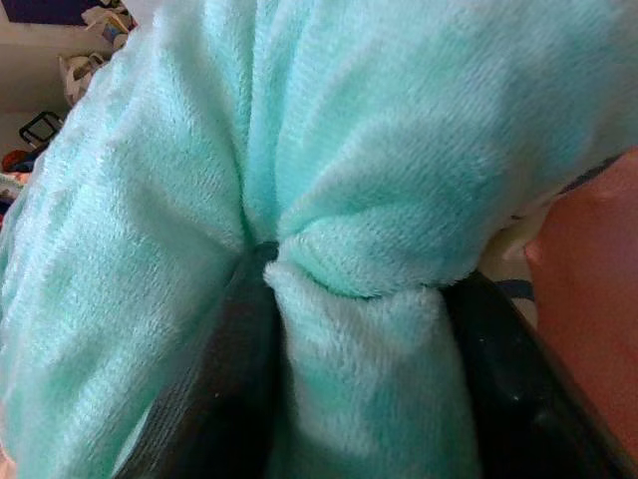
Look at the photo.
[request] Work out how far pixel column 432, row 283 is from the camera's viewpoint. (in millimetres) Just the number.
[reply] 66
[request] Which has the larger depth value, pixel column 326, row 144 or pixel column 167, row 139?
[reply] pixel column 167, row 139
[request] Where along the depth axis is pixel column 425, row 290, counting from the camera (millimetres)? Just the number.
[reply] 65
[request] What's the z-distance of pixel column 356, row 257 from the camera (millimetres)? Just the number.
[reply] 63
